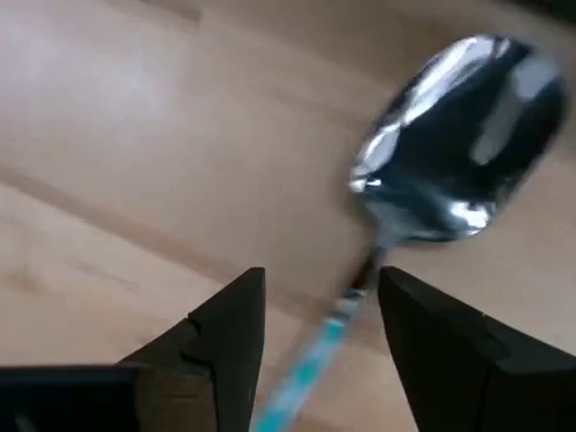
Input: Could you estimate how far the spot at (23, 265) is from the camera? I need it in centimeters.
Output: 12.9
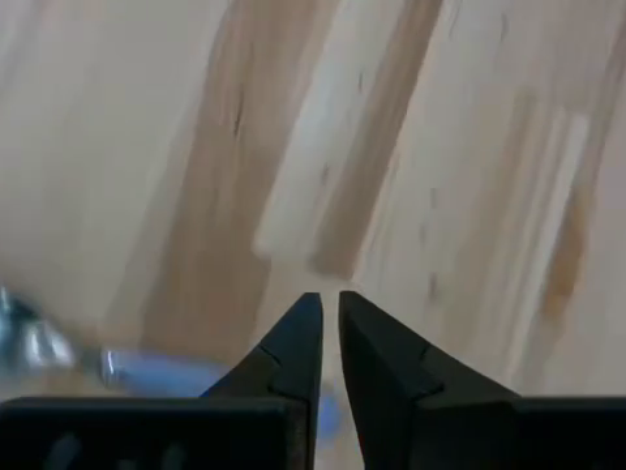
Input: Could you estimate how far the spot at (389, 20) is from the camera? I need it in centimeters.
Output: 18.8
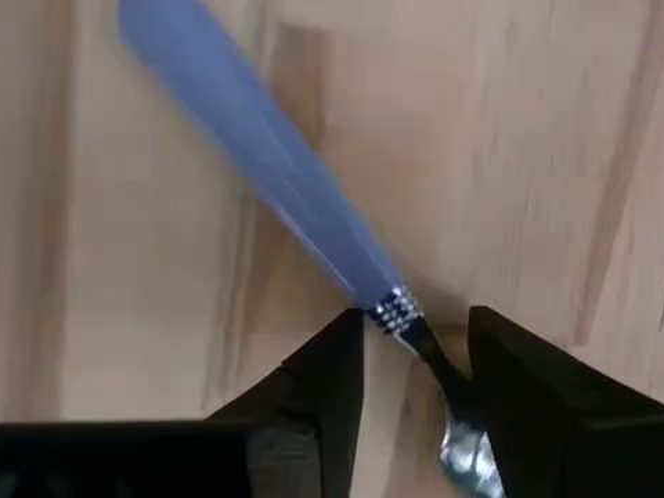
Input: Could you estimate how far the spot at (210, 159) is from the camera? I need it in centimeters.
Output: 10.5
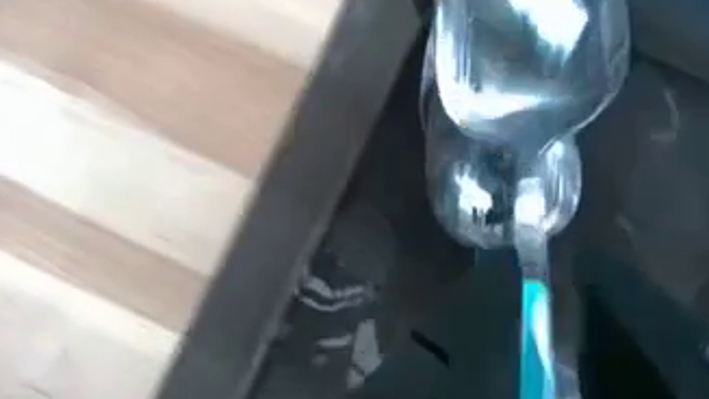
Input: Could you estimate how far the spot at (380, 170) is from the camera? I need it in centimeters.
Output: 19.1
